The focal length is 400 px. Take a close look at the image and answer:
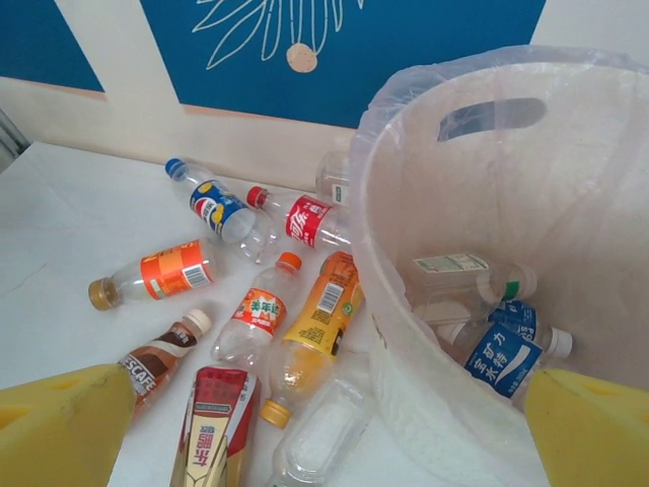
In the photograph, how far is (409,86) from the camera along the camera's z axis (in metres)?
0.264

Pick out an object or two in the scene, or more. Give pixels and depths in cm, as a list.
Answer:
- table (61,223): 60.6 cm
- red-and-gold bottle (213,436): 36.5 cm
- blue-labelled bottle (506,355): 35.5 cm
- plastic bottles (259,315): 44.2 cm
- bin (406,132): 26.0 cm
- pale-labelled bottle (461,276): 37.4 cm

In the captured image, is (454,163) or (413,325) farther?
(454,163)

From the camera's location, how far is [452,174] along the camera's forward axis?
0.342 metres

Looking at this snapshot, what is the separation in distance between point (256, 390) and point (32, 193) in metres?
0.527

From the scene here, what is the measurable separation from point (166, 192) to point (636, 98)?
586 millimetres

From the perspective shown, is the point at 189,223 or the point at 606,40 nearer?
the point at 606,40

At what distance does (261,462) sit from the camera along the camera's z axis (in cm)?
39.0

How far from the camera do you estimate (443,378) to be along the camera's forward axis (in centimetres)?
16.5

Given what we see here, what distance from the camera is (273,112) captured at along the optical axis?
20.55 inches

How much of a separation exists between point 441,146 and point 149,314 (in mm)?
408

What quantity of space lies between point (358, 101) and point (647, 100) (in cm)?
27.9

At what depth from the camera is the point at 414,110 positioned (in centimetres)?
25.9

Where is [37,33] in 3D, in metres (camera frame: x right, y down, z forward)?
(-0.381, -0.280, 0.527)

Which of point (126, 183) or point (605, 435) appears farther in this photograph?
point (126, 183)

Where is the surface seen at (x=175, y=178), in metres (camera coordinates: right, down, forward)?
(-0.225, -0.100, 0.609)

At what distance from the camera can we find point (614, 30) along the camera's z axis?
34.0 centimetres

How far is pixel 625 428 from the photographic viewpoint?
64mm
